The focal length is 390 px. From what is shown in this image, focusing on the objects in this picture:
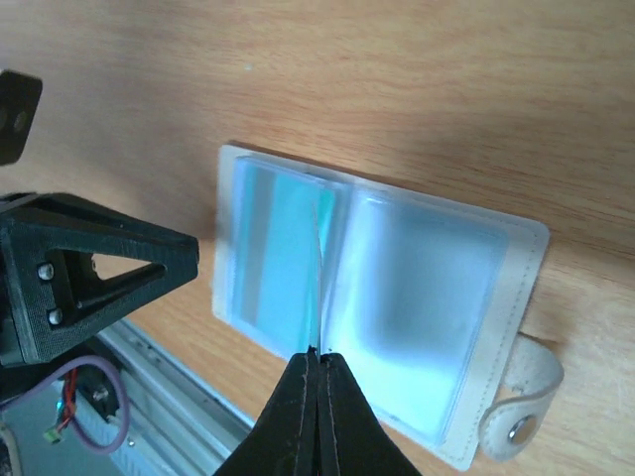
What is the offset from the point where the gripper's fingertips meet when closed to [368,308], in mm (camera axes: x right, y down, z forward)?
(22, -2, 71)

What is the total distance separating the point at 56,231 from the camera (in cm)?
16.0

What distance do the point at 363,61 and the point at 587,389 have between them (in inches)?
5.61

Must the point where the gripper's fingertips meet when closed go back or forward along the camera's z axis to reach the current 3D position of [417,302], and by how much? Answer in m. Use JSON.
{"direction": "forward", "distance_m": 0.058}

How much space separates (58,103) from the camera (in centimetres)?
32.8

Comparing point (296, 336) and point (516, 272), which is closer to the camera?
point (516, 272)

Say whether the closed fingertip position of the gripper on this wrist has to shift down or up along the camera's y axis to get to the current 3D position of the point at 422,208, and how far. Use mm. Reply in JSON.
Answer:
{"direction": "up", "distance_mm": 44}

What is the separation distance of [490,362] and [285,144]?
128 millimetres

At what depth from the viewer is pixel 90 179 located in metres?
0.316

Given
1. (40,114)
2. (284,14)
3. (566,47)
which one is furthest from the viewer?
(40,114)

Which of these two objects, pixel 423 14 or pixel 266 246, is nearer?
pixel 423 14

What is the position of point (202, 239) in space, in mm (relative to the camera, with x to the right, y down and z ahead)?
(-68, 3, 239)

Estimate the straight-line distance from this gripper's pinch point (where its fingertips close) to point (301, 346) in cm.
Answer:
10.0

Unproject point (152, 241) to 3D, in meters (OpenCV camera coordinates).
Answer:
(-0.077, 0.003, 0.185)

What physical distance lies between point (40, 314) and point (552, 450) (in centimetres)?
20.7

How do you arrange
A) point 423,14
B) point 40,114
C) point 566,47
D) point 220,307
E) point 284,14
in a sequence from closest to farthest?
point 566,47, point 423,14, point 284,14, point 220,307, point 40,114

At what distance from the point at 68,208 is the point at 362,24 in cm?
16.4

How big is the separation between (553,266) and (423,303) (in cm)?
4.7

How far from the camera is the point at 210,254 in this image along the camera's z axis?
23.6cm

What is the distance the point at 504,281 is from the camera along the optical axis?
0.438 ft

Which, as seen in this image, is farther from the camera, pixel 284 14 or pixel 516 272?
pixel 284 14

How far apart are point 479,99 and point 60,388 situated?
50.6 centimetres

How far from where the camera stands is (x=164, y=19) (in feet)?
0.741

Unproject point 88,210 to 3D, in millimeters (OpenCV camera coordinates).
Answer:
(-115, -12, 197)

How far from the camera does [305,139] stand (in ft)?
0.590

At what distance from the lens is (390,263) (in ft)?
0.517

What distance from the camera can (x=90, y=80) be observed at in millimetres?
288
